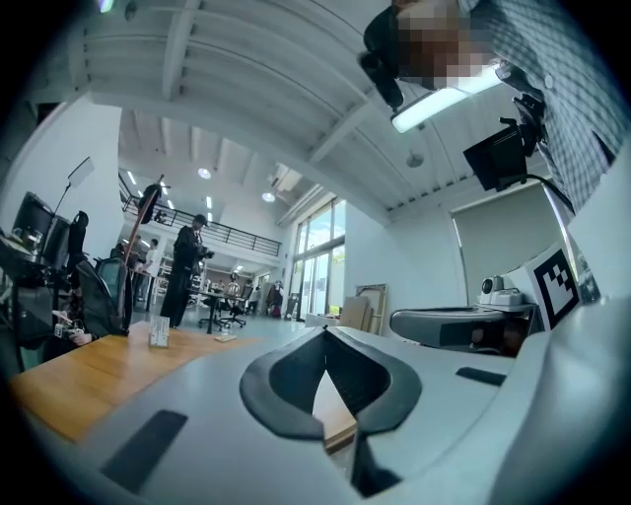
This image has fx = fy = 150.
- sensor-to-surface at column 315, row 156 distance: 1.63 m
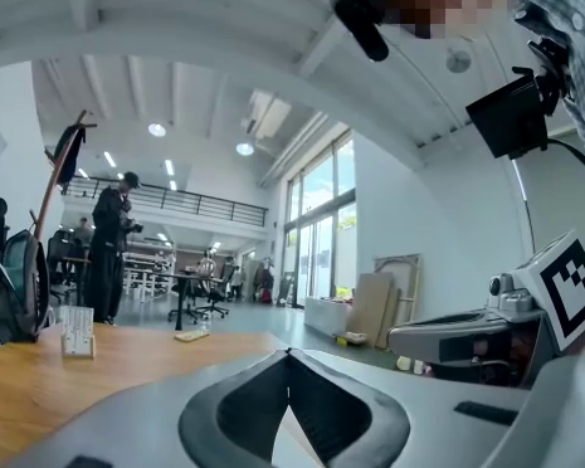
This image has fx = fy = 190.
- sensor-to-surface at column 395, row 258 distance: 2.48 m
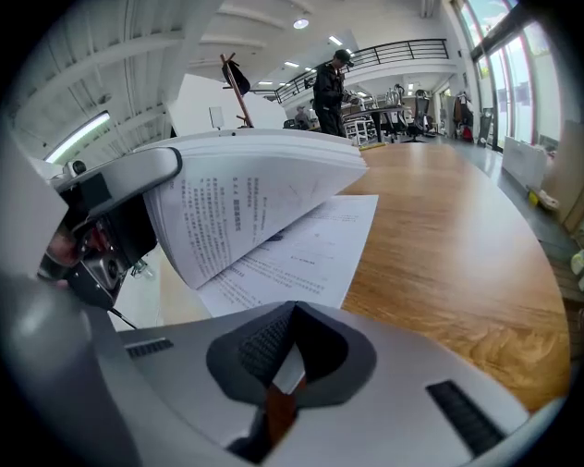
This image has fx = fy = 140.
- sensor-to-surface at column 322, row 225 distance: 0.19 m
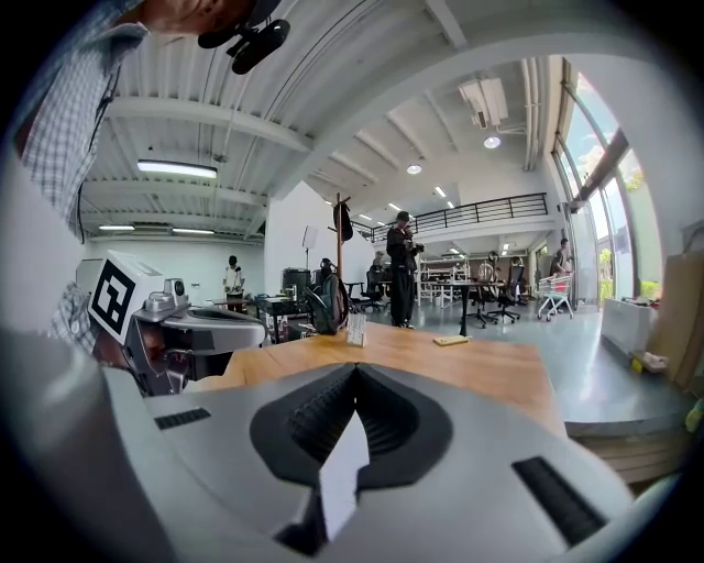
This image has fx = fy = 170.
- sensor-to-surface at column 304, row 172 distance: 2.06 m
